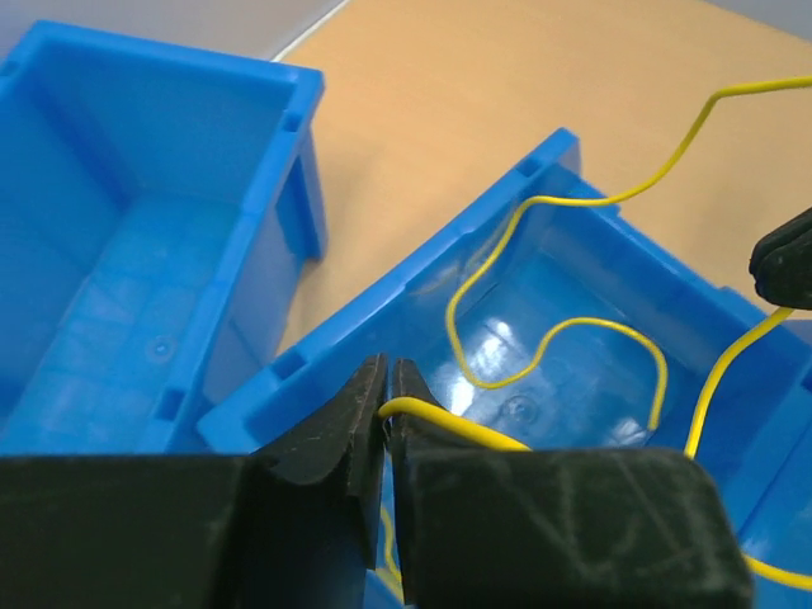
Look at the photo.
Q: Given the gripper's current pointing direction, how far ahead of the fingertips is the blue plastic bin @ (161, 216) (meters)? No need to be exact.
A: 0.17 m
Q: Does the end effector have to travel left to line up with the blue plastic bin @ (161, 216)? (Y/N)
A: Y
